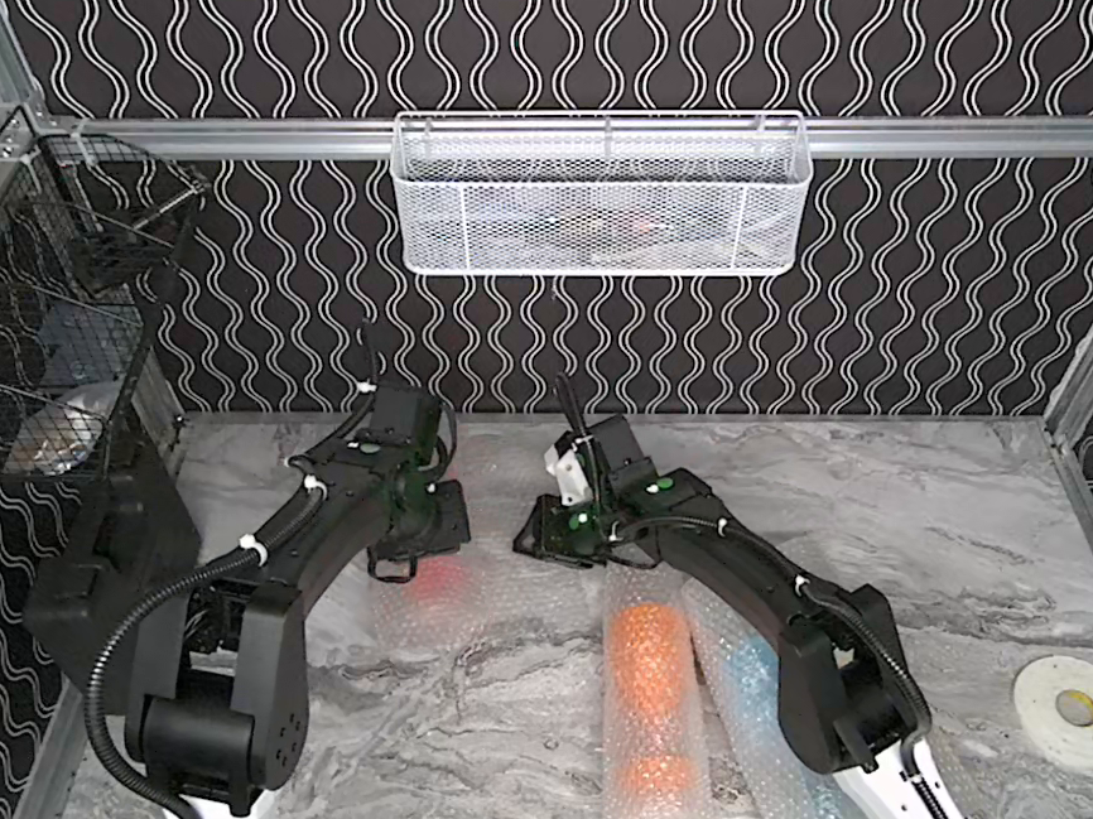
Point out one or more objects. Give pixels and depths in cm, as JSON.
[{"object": "white tape roll", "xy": [1086, 718], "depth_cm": 96.3}, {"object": "white wire mesh basket", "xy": [600, 181], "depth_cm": 60.5}, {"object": "black wire mesh basket", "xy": [23, 341], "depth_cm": 94.6}]
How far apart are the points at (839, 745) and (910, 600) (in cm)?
40.2
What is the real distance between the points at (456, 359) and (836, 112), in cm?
52.7
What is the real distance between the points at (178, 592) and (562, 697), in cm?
50.2
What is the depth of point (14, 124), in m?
0.91
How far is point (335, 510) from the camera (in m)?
0.67
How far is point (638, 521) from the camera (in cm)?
84.8
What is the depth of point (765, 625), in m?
0.74
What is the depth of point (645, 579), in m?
0.97
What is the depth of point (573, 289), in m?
1.13
